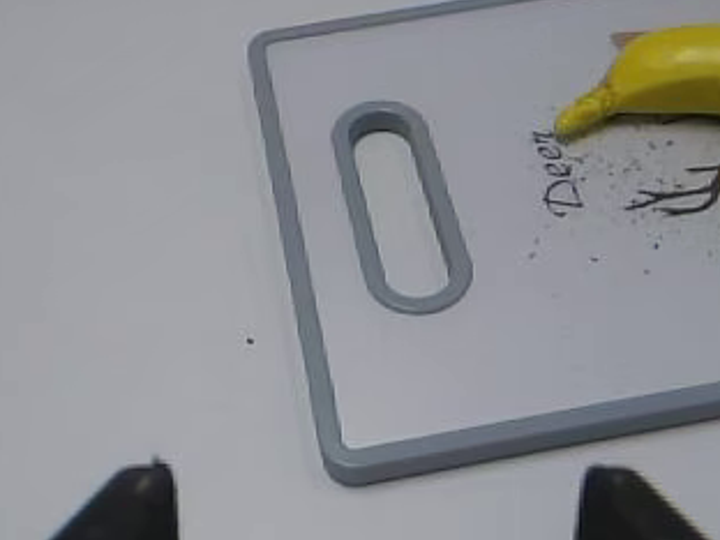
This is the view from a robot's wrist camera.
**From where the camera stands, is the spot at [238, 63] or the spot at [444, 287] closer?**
the spot at [444, 287]

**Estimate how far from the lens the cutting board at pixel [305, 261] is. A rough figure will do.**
about 17 inches

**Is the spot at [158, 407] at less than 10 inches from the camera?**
no

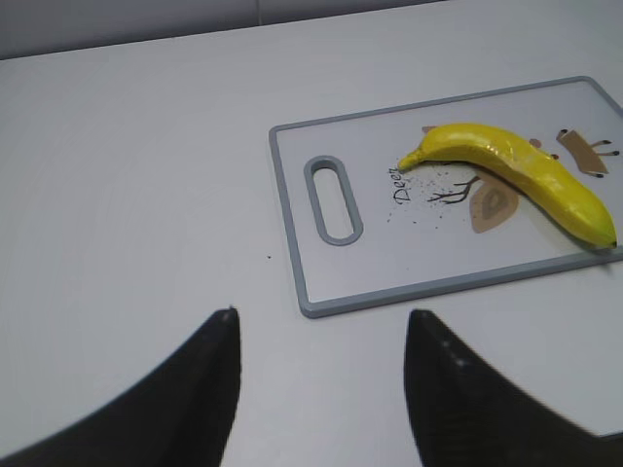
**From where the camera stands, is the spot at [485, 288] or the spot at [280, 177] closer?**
the spot at [485, 288]

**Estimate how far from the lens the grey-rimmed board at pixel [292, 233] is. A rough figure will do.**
about 17 inches

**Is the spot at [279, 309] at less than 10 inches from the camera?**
no

